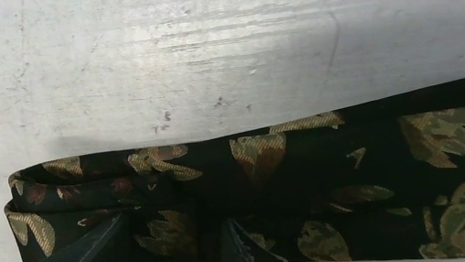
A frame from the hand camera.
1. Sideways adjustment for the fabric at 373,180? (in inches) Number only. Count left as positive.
-2.8
